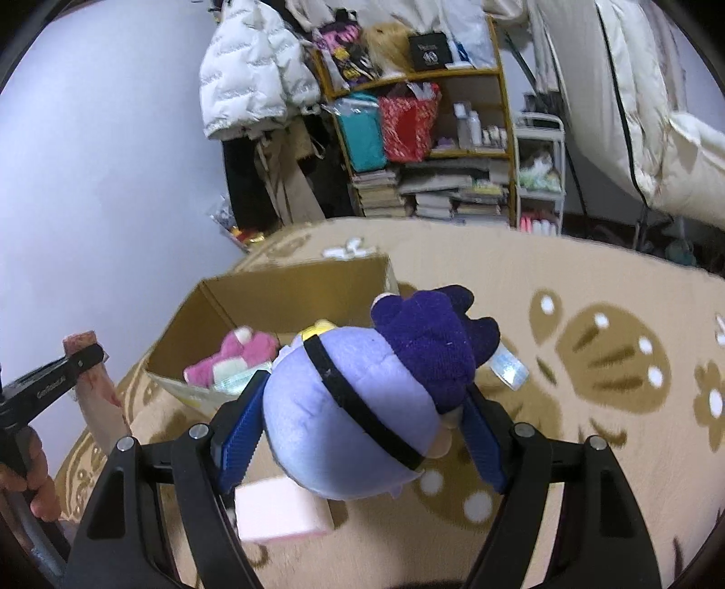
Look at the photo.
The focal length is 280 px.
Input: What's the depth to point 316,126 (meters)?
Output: roughly 1.103 meters
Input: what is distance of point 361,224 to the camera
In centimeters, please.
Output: roughly 58.2 centimeters
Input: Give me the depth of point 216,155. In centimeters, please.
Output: roughly 110.0 centimeters
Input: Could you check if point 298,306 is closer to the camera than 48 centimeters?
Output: yes
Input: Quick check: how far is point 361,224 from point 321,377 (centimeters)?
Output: roughly 52.7 centimeters
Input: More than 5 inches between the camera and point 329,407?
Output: no
